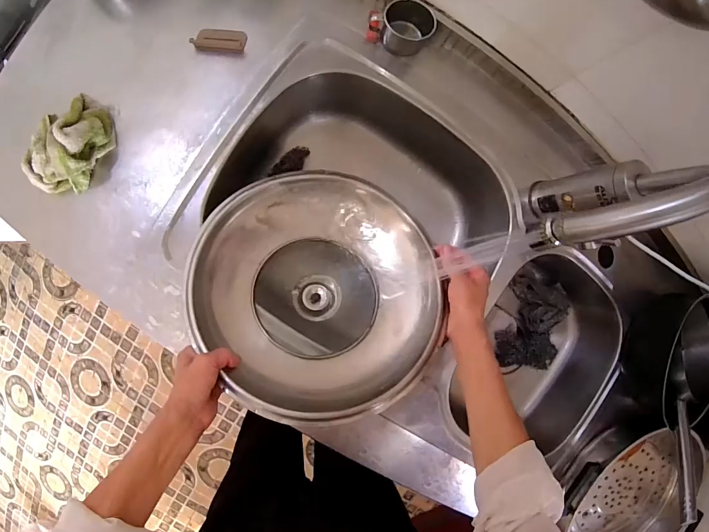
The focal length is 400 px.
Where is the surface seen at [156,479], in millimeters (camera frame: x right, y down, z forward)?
(-203, 214, 326)

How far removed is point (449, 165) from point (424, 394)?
0.346 m

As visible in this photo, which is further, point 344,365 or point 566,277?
point 566,277

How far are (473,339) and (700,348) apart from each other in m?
0.532

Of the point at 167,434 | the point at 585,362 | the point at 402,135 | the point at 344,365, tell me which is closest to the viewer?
the point at 167,434

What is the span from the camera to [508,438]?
14.92 inches

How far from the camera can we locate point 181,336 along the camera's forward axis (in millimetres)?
492

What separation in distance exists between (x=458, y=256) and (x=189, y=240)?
348 millimetres

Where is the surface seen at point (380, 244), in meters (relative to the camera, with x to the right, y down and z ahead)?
(0.036, -0.029, 0.545)

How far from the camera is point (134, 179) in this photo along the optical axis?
1.602 feet

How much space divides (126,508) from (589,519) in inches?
32.03

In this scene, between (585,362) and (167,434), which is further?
(585,362)

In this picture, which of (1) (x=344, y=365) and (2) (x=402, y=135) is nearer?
(1) (x=344, y=365)

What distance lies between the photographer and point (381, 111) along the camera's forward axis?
22.47 inches

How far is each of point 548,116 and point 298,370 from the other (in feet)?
1.652

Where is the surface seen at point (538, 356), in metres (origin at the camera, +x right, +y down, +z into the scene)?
(0.348, 0.161, 0.675)

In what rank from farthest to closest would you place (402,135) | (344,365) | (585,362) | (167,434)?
(585,362), (402,135), (344,365), (167,434)

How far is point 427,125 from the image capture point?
55.2 cm

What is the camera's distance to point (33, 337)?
1.167 m

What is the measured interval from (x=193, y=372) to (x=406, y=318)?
26.7cm

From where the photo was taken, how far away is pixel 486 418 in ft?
1.321

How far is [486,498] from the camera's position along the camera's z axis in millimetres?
346

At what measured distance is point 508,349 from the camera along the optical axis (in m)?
0.689
